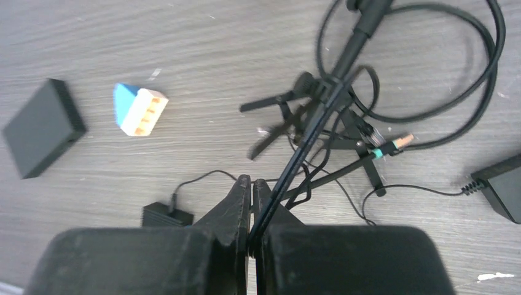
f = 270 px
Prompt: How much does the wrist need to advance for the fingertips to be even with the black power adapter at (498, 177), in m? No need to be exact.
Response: 0.04 m

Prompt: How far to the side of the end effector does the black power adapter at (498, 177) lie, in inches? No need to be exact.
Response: right by 8 in

